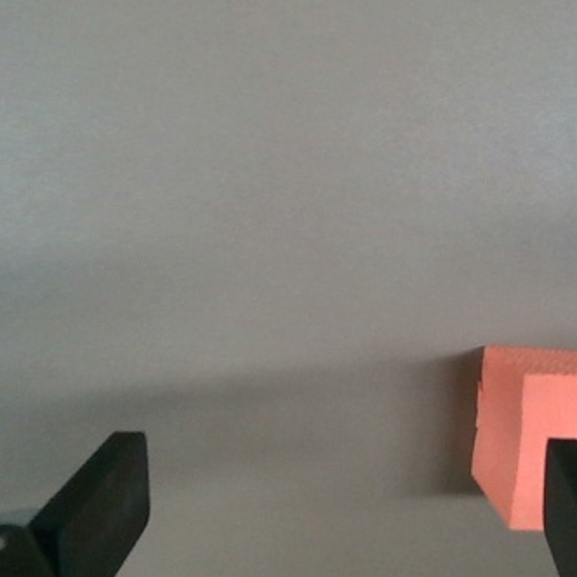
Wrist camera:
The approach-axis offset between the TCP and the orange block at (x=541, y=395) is 10cm.
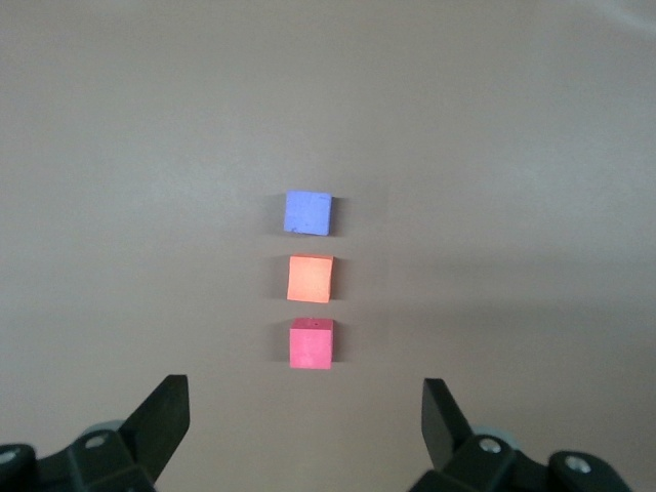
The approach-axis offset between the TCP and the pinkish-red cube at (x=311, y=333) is 40cm.
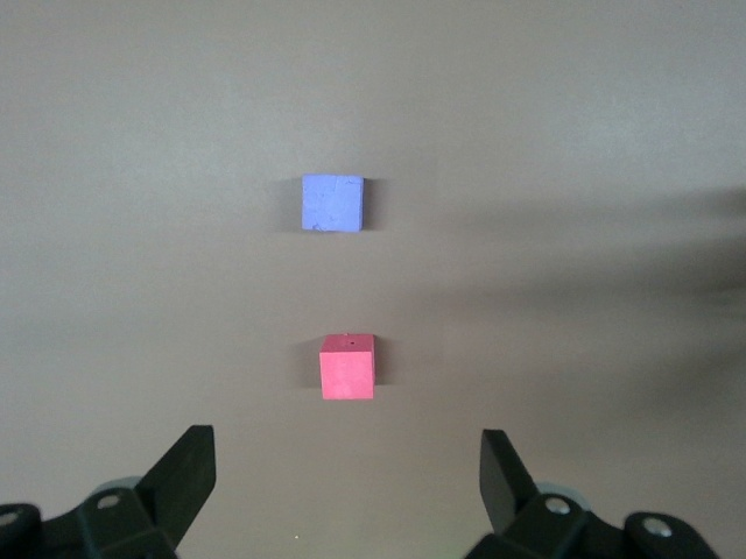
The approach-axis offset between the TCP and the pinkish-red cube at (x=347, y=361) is 35cm.
